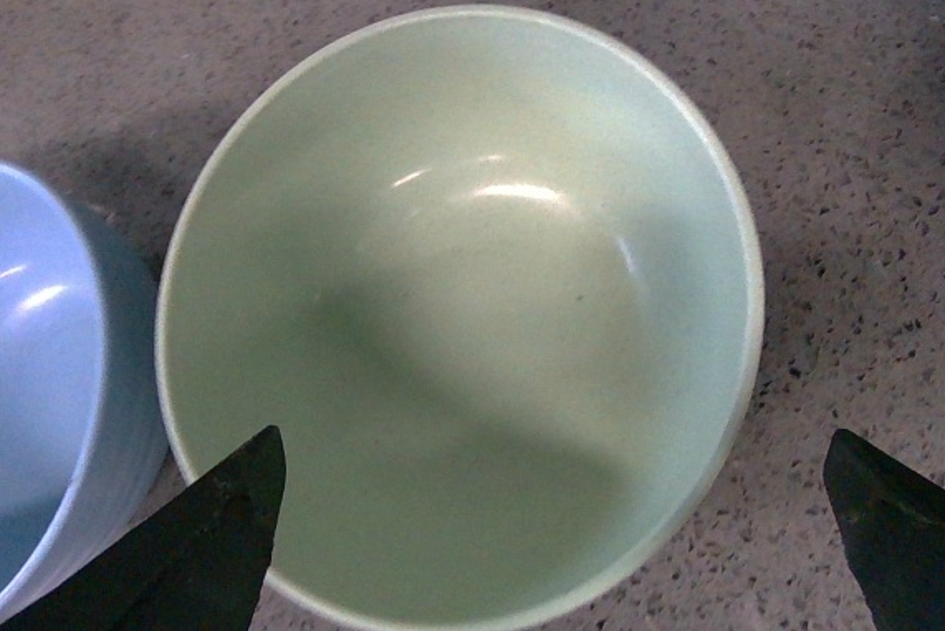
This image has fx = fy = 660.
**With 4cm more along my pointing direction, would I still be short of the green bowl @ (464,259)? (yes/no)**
yes

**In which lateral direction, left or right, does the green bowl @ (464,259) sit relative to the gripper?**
left

